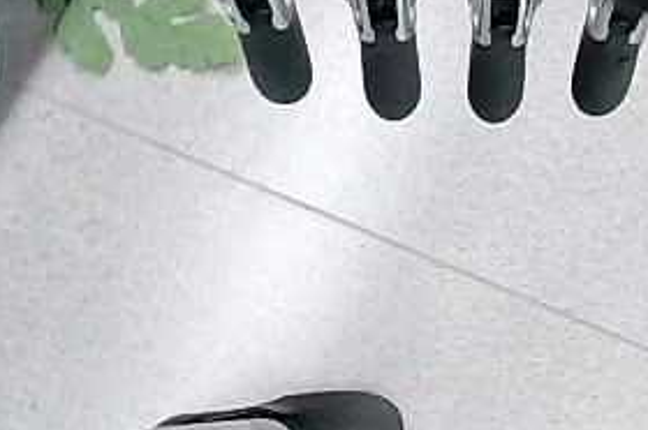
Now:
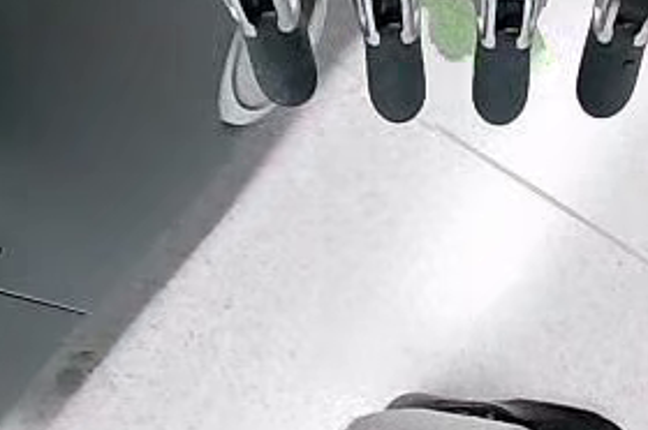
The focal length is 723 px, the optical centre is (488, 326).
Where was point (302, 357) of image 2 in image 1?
[45, 406]
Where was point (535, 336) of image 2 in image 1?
[296, 332]
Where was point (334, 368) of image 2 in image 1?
[85, 410]
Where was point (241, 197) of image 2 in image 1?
out of view
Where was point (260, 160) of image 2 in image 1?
out of view
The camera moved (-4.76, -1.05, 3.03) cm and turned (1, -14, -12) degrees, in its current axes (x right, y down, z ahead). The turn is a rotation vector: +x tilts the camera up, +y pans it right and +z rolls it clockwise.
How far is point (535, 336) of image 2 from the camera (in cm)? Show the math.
Same point in image 1: (296, 332)
Lens distortion: small
Without the rotation = (296, 332) rotated by (-1, 14, 12) degrees = (477, 324)
Disparity in x = 477 − 535 = -58 px
Pixels from centre = 477 − 488 = -11 px
Depth = (focal length × move right − pixels from centre × move ahead) / disparity = (723 × (-4.76) − (-11) × 3.03) / (-58) = (-3441.48 − (-33.33)) / (-58) = -3408.15 / (-58) = 58.8 cm
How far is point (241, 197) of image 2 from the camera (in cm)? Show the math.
Same point in image 1: out of view, so can't triangulate
Estimated depth ≈ 61.9 cm
